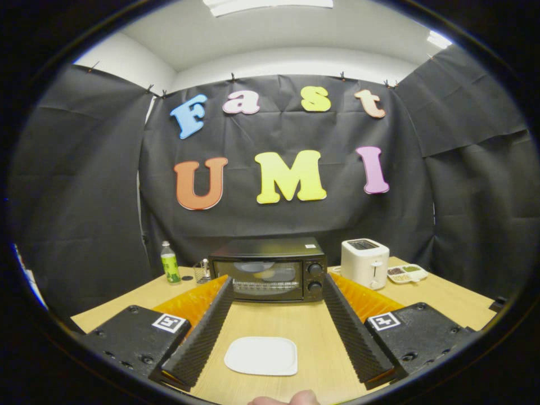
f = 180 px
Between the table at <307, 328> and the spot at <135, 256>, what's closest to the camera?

the table at <307, 328>

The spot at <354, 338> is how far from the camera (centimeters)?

5.9cm

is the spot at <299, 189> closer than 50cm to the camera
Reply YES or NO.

NO

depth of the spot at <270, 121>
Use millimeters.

964mm

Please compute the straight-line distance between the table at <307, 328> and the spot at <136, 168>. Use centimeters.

118.2cm

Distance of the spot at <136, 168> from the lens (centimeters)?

86.5cm

